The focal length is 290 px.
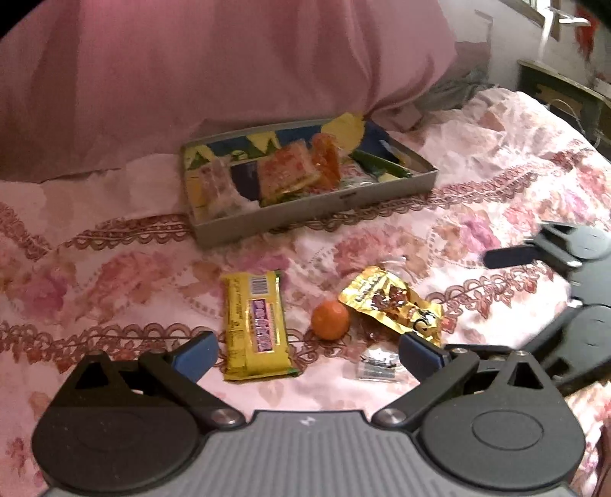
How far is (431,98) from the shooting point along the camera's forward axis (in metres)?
0.65

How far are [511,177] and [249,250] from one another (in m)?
0.48

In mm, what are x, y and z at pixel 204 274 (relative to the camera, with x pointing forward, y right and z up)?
(287, -111, -9)

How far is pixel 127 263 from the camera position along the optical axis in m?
0.30

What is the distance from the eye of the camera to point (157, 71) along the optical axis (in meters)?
0.44

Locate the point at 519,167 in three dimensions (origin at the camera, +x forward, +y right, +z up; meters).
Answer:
(0.418, 0.410, 0.192)

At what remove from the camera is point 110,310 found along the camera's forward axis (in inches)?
9.66

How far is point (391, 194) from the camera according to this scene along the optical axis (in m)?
0.37

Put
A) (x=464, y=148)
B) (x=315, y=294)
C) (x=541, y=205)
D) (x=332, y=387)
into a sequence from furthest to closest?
1. (x=464, y=148)
2. (x=541, y=205)
3. (x=315, y=294)
4. (x=332, y=387)

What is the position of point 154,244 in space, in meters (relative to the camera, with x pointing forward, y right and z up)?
(0.316, -0.192, 0.026)

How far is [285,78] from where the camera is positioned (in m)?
0.52

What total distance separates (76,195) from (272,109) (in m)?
0.43

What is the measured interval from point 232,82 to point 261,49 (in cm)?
10.0

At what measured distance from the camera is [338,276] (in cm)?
29.3

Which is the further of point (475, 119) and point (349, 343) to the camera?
point (475, 119)

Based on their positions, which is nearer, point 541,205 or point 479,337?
point 479,337

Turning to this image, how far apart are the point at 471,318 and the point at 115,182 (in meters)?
0.54

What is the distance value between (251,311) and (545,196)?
0.51m

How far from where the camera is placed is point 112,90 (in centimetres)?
42.2

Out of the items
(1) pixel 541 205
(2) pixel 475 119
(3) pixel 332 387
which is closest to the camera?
(3) pixel 332 387

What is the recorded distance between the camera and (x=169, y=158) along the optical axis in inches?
15.75

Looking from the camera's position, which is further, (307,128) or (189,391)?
(307,128)

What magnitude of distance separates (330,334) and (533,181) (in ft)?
1.58
